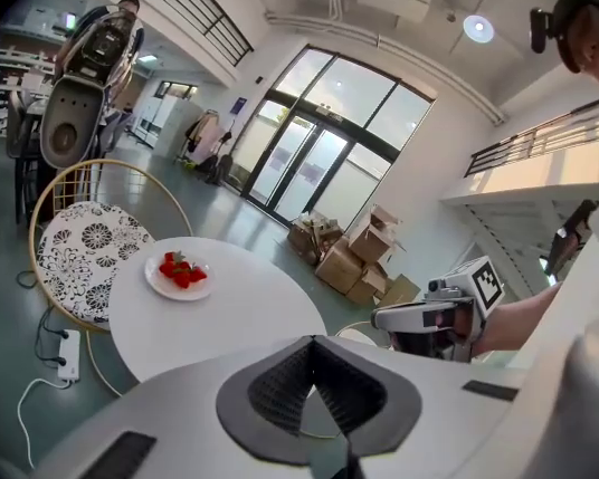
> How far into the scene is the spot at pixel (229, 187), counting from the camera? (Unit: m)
Depth: 4.10 metres.
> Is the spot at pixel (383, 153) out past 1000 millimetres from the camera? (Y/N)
Y
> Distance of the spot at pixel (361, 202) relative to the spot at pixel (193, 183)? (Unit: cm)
I'd say 353 centimetres.
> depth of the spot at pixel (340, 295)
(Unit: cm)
Estimated at 242 centimetres.
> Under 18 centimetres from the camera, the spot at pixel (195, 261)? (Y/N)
N
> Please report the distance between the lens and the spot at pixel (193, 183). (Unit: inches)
About 125 inches.
